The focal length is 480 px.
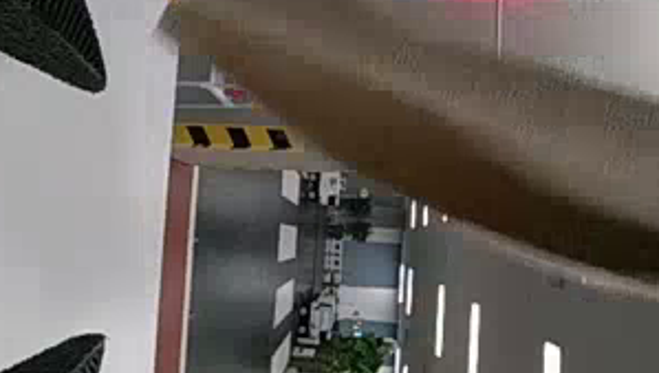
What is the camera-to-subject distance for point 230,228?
405.9cm

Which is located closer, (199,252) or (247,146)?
(247,146)

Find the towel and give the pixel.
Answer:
[490,137]

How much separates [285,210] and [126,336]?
267.97 inches

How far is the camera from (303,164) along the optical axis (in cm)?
262.8

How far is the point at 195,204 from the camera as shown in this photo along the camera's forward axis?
10.218 feet

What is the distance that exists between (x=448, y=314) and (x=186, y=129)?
684.1 centimetres

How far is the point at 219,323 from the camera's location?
12.367 feet

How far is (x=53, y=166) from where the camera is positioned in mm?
370

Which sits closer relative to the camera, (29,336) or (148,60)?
(29,336)

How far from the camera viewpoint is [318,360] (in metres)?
8.725

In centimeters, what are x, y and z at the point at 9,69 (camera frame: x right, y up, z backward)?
(-22.3, 8.2, -31.9)

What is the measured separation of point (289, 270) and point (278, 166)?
527.3 cm

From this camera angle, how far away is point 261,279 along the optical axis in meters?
5.464

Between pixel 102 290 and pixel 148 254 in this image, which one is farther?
pixel 148 254

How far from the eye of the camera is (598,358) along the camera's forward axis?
3206 mm

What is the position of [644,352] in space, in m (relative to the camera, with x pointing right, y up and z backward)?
(1.750, -0.924, -2.719)

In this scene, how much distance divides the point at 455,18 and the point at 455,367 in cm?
629.0
